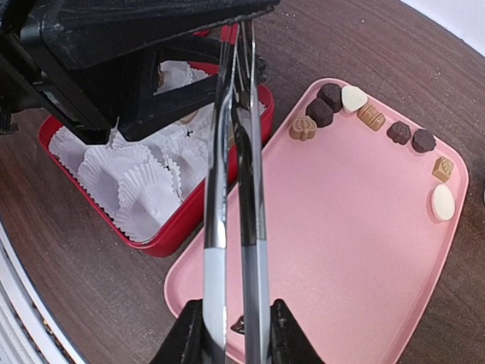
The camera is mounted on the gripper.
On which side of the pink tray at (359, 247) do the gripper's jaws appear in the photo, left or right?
Left.
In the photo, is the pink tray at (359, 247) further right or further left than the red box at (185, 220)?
Right.
